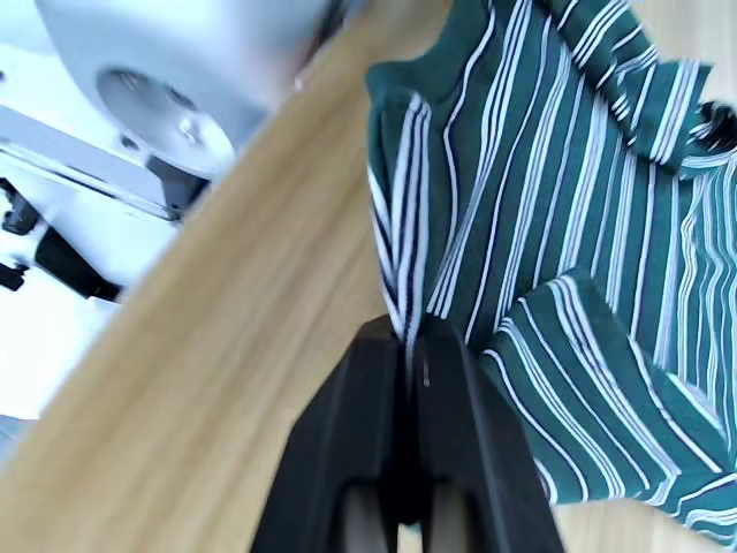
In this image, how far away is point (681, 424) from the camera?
177 millimetres

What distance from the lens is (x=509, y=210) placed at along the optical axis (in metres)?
0.178

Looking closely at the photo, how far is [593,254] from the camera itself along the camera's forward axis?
0.667 ft

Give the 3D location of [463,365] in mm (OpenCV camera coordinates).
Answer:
(17, 14, 68)

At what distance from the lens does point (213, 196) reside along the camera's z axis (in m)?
0.143

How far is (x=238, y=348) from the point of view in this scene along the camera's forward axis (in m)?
0.137

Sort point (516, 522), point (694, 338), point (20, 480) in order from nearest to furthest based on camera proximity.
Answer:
point (516, 522) < point (20, 480) < point (694, 338)

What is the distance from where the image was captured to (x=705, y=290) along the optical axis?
0.760ft

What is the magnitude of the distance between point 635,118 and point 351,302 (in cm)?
22.6

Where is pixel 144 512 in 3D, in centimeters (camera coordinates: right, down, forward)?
(-7.9, 7.3, 11.8)

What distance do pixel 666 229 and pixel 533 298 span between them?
0.135m

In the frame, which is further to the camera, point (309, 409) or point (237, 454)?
point (237, 454)

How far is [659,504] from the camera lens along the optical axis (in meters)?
0.183

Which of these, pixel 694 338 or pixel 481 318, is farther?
pixel 694 338

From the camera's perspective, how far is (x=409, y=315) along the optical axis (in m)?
0.080

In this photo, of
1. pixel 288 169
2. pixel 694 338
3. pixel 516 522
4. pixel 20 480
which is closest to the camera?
pixel 516 522

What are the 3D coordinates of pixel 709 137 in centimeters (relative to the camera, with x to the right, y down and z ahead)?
(23.3, -11.1, 24.1)

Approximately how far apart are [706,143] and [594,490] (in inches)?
9.82

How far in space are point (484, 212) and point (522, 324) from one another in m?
0.056

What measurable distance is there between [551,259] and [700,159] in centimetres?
16.3

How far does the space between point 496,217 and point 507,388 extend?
0.270 ft

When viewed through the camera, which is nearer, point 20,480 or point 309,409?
point 309,409

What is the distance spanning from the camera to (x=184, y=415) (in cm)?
12.7
